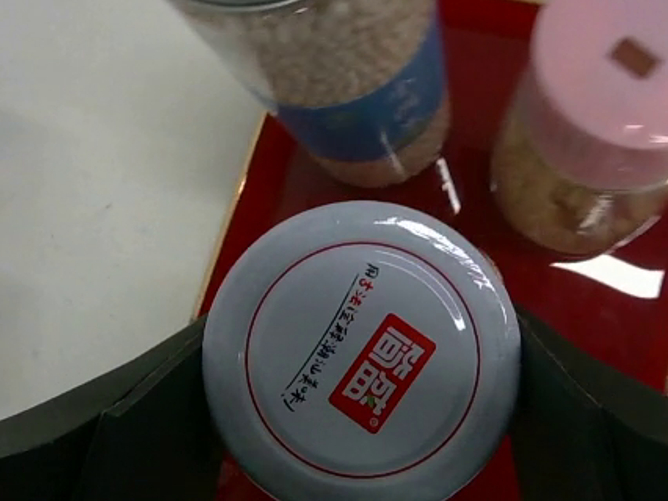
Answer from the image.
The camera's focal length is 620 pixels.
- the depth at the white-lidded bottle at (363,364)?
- roughly 11.7 centimeters
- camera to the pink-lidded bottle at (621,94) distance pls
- roughly 12.2 centimeters
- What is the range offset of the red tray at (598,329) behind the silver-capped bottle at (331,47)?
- roughly 8.9 centimeters
